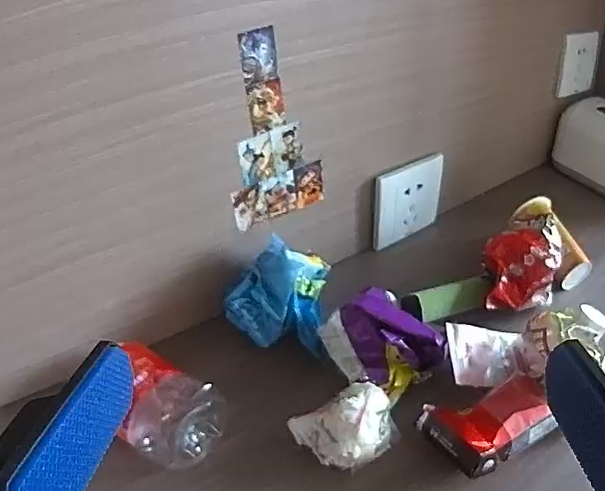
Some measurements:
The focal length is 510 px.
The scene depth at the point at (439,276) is 48.3 cm.
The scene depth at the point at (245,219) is 41.8 cm.
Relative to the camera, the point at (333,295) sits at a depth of 47.4 cm.
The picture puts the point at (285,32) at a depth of 34.6 cm.
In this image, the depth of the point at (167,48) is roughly 30.8 cm.
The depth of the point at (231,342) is 43.3 cm.
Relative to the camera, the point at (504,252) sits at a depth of 42.1 cm.
